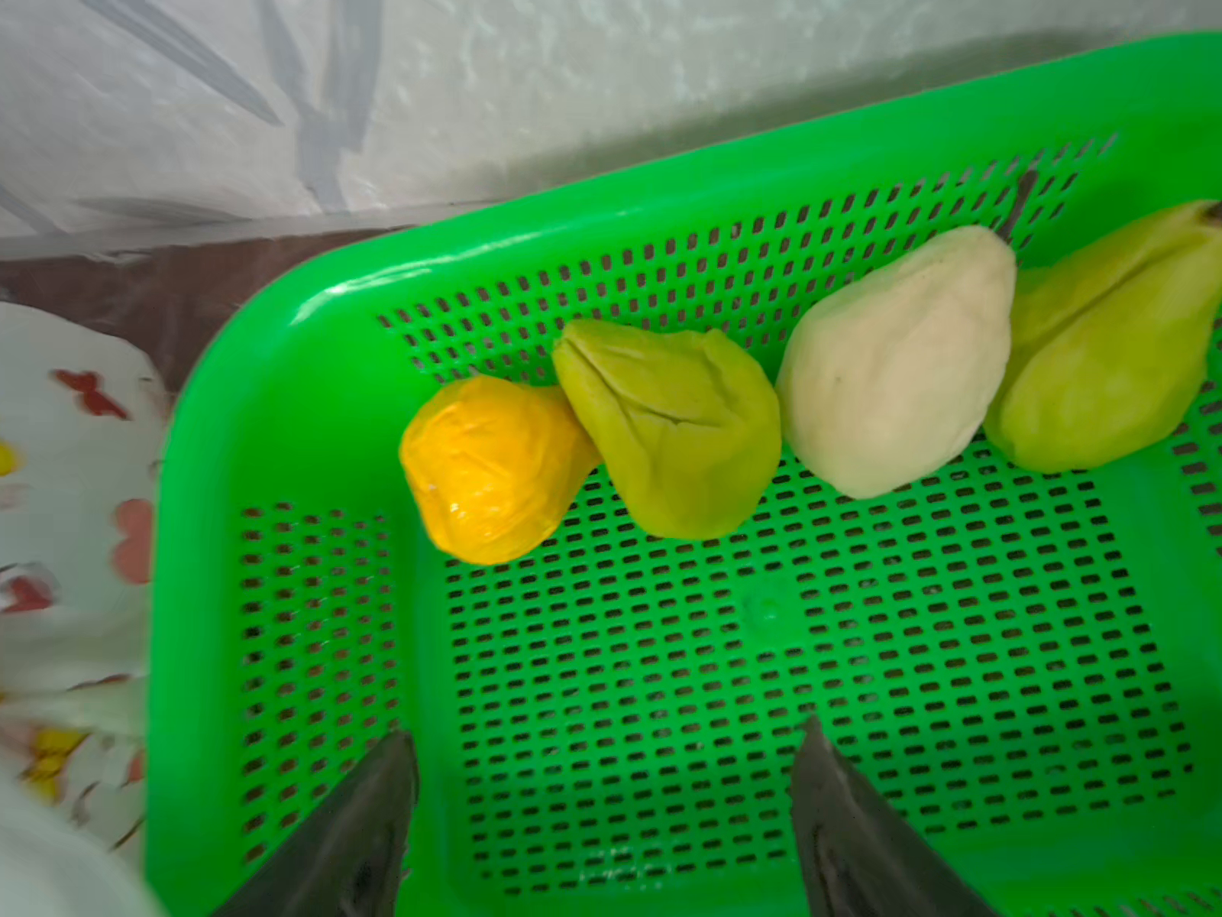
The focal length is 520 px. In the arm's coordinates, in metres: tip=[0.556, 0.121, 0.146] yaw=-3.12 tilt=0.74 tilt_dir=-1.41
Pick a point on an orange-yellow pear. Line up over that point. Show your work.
Orange-yellow pear: at (493, 468)
Where the gripper would land: (640, 677)
Error right in the image ≈ -0.045 m
Error up in the image ≈ 0.068 m
Image right, in the arm's axes = (cos(yaw), sin(yaw)) = (cos(-3.12), sin(-3.12)) = (-1.000, -0.022)
Image up, in the arm's axes = (-sin(yaw), cos(yaw)) = (0.022, -1.000)
Move = error right · image right + error up · image up = -0.045 · (-1.000, -0.022) + 0.068 · (0.022, -1.000) = (0.046, -0.067) m
Target = tip + move = (0.556, 0.121) + (0.046, -0.067) = (0.602, 0.054) m
Distance to move = √(0.046² + (-0.067)²) = 0.081 m
Lined up already (within 0.02 m)? 0.081 ≥ 0.02, so no
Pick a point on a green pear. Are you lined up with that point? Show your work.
Green pear: at (676, 429)
Where the gripper would land: (640, 677)
Error right in the image ≈ 0.017 m
Error up in the image ≈ 0.080 m
Image right, in the arm's axes = (cos(yaw), sin(yaw)) = (cos(-3.12), sin(-3.12)) = (-1.000, -0.022)
Image up, in the arm's axes = (-sin(yaw), cos(yaw)) = (0.022, -1.000)
Move = error right · image right + error up · image up = 0.017 · (-1.000, -0.022) + 0.080 · (0.022, -1.000) = (-0.015, -0.080) m
Target = tip + move = (0.556, 0.121) + (-0.015, -0.080) = (0.541, 0.041) m
Distance to move = √((-0.015)² + (-0.080)²) = 0.081 m
Lined up (within 0.02 m)? 0.081 ≥ 0.02, so no
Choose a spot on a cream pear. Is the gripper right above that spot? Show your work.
Cream pear: at (898, 372)
Where the gripper would land: (640, 677)
Error right in the image ≈ 0.086 m
Error up in the image ≈ 0.092 m
Image right, in the arm's axes = (cos(yaw), sin(yaw)) = (cos(-3.12), sin(-3.12)) = (-1.000, -0.022)
Image up, in the arm's axes = (-sin(yaw), cos(yaw)) = (0.022, -1.000)
Move = error right · image right + error up · image up = 0.086 · (-1.000, -0.022) + 0.092 · (0.022, -1.000) = (-0.084, -0.094) m
Target = tip + move = (0.556, 0.121) + (-0.084, -0.094) = (0.472, 0.027) m
Distance to move = √((-0.084)² + (-0.094)²) = 0.126 m
Lined up (within 0.02 m)? 0.126 ≥ 0.02, so no
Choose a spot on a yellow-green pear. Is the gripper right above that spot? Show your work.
Yellow-green pear: at (1113, 342)
Where the gripper would land: (640, 677)
Error right in the image ≈ 0.153 m
Error up in the image ≈ 0.102 m
Image right, in the arm's axes = (cos(yaw), sin(yaw)) = (cos(-3.12), sin(-3.12)) = (-1.000, -0.022)
Image up, in the arm's axes = (-sin(yaw), cos(yaw)) = (0.022, -1.000)
Move = error right · image right + error up · image up = 0.153 · (-1.000, -0.022) + 0.102 · (0.022, -1.000) = (-0.151, -0.105) m
Target = tip + move = (0.556, 0.121) + (-0.151, -0.105) = (0.405, 0.016) m
Distance to move = √((-0.151)² + (-0.105)²) = 0.184 m
Lined up (within 0.02 m)? 0.184 ≥ 0.02, so no
